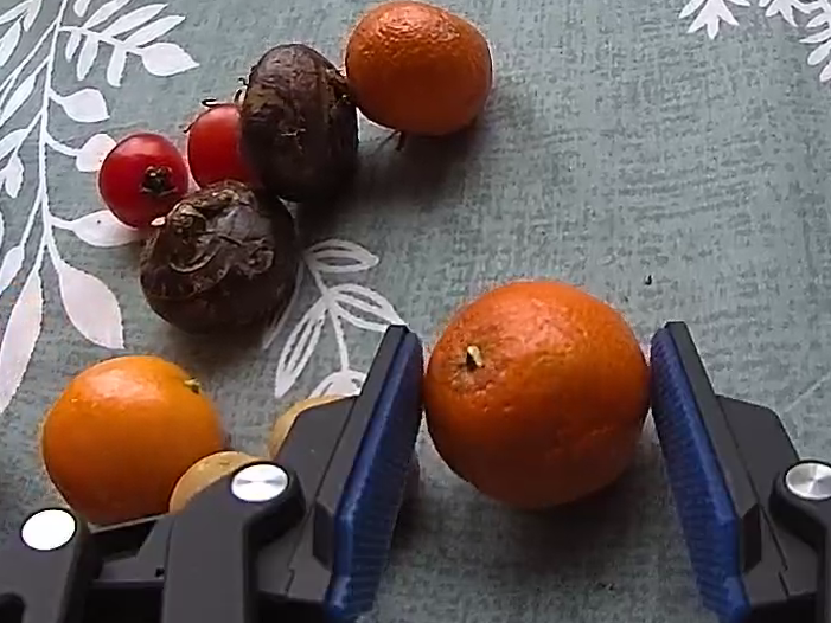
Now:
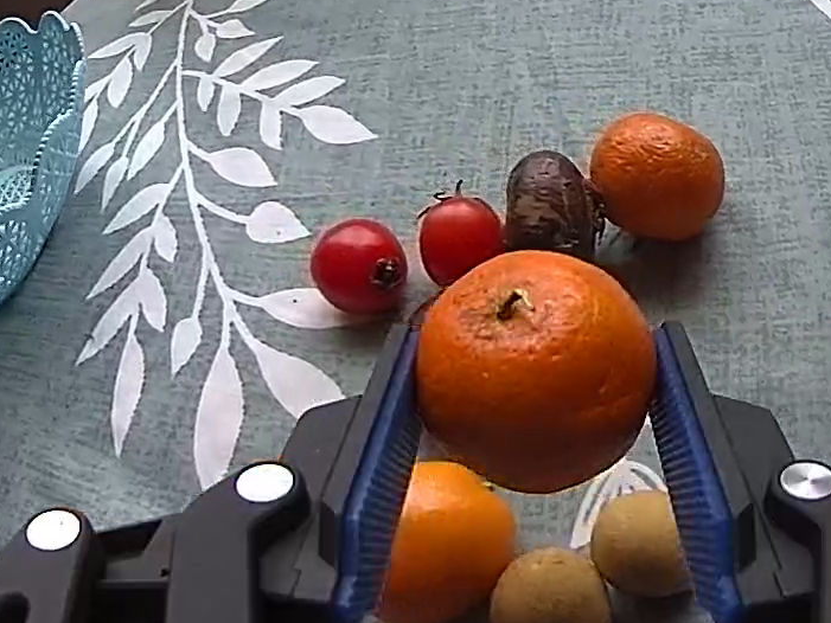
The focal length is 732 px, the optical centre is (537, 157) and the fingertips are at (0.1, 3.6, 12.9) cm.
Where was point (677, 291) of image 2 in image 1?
[439, 191]
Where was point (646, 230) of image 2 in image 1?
[404, 124]
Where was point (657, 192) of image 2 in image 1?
[393, 76]
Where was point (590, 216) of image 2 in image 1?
[325, 104]
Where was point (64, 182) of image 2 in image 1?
out of view
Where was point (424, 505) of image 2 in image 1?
[104, 392]
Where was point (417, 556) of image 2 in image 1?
[92, 446]
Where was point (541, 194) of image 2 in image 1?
[268, 82]
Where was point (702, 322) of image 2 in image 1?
[454, 221]
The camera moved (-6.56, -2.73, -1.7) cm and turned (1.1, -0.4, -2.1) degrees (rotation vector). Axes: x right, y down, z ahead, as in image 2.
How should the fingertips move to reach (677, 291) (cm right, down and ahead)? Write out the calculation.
Match in image 1: (439, 191)
Lens distortion: small
Corrected for the turn = (439, 191) rotated by (-1.1, 0.4, 2.1) degrees = (443, 202)
Disparity in x = 443 − 677 = -234 px
Pixels from centre = 443 − 537 = -94 px
Depth = (focal length × move right − pixels from centre × move ahead) ÷ disparity = (732 × (-6.56) − (-94) × (-1.7)) ÷ (-234) = (-4801.92 − 159.8) ÷ (-234) = -4961.72 ÷ (-234) = 21.2 cm
Right of the camera ≈ 4.2 cm
Down from the camera ≈ 4.0 cm
Offset = (right, down, depth) − fingertips = (4.2, 4.0, 21.2) − (0.1, 3.6, 12.9) = (4.1, 0.4, 8.3) cm
Is that point where the fingertips would close? no
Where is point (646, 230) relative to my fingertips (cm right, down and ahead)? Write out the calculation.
Match in image 1: (404, 124)
Lens distortion: small
Corrected for the turn = (404, 124) rotated by (-1.1, 0.4, 2.1) degrees = (410, 133)
Disparity in x = 410 − 646 = -236 px
Pixels from centre = 410 − 537 = -127 px
Depth = (focal length × move right − pixels from centre × move ahead) ÷ disparity = (732 × (-6.56) − (-127) × (-1.7)) ÷ (-236) = (-4801.92 − 215.9) ÷ (-236) = -5017.82 ÷ (-236) = 21.3 cm
Right of the camera = (x − centre x) × depth ÷ focal length = (646 − 537) × 21.3 ÷ 732 = 3.2 cm
Down from the camera = (y − centre y) × depth ÷ focal length = (230 − 157) × 21.3 ÷ 732 = 2.1 cm
Offset = (right, down, depth) − fingertips = (3.2, 2.1, 21.3) − (0.1, 3.6, 12.9) = (3.1, -1.5, 8.4) cm
Is that point where the fingertips would close? no
